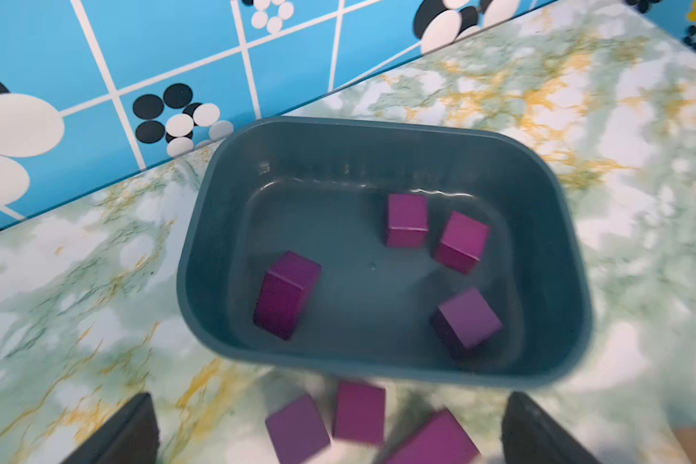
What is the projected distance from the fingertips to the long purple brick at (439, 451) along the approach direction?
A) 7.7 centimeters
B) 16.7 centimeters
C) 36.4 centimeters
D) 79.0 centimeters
A
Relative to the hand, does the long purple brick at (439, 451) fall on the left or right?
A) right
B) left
A
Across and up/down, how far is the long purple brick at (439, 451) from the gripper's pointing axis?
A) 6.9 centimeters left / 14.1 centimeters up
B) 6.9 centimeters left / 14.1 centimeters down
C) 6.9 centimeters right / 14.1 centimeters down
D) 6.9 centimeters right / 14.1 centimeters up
C
